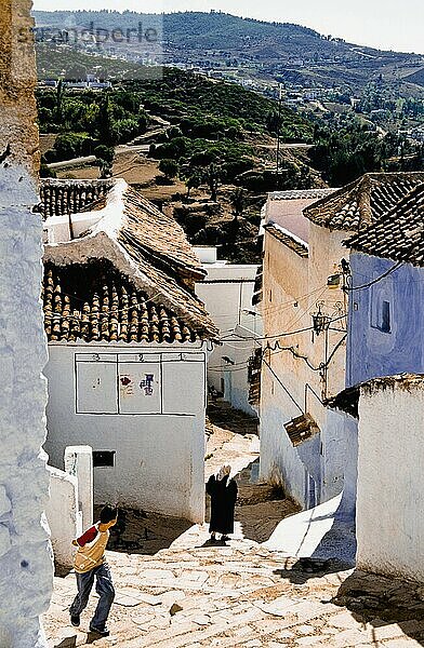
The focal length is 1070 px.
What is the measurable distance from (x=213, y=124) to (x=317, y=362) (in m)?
39.1

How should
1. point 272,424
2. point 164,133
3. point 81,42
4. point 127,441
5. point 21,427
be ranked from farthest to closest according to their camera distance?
1. point 164,133
2. point 81,42
3. point 272,424
4. point 127,441
5. point 21,427

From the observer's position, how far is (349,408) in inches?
519

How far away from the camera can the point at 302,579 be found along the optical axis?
34.7 ft

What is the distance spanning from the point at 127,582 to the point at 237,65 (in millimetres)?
65250

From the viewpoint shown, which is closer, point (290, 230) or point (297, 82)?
point (290, 230)

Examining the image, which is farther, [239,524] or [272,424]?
[272,424]

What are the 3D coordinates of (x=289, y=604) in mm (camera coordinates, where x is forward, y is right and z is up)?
(9062, 656, -2383)

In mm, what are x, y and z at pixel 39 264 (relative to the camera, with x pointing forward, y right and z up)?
(6125, -990, 344)

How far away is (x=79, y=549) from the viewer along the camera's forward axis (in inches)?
351

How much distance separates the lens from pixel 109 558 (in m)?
11.9

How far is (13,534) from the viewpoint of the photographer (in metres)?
6.11

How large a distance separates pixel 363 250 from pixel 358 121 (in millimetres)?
50580

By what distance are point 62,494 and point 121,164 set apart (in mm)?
39141

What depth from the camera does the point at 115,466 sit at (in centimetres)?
1515

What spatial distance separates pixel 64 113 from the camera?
47.1 meters

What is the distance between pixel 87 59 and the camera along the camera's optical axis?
36.9 m

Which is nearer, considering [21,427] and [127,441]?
[21,427]

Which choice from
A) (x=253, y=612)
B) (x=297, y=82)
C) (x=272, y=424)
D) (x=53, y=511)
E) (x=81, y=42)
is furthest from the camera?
(x=297, y=82)

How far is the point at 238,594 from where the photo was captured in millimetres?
9727

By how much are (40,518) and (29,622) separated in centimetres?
63

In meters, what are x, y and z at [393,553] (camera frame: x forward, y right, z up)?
(10.08, 1.71, -2.17)

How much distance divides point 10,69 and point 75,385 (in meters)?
9.43
